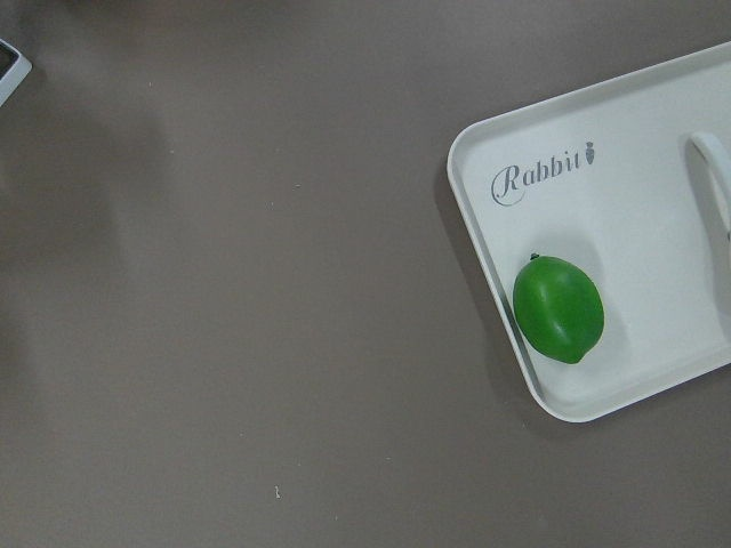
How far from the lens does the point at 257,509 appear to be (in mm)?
349

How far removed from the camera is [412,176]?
38.5cm

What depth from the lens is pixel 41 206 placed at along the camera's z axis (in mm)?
362

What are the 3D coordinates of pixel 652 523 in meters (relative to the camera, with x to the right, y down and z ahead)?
(0.199, 0.171, 0.368)

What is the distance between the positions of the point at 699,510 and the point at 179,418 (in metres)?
0.36

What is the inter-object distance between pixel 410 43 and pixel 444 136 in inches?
2.97

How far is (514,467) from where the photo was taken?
0.36 m

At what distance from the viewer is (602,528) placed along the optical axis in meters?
0.36

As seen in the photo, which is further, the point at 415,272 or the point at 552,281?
the point at 415,272

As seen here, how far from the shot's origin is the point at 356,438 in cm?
35.9

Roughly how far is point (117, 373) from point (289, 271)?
0.435ft

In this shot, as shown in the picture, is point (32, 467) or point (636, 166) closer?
point (32, 467)

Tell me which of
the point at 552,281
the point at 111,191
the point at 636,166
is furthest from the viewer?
the point at 636,166

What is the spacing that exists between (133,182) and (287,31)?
0.16m

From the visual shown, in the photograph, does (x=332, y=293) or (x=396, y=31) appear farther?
(x=396, y=31)

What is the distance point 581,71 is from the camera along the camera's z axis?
40.5cm

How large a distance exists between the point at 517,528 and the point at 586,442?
0.08 metres

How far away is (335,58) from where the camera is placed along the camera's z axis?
391 millimetres

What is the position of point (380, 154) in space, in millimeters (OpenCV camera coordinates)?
(11, -89, 385)

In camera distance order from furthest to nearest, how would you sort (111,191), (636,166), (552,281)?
(636,166) → (111,191) → (552,281)

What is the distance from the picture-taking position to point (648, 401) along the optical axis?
0.38m

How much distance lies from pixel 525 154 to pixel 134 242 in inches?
11.25

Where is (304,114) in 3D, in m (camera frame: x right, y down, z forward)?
(-0.045, -0.118, 0.384)
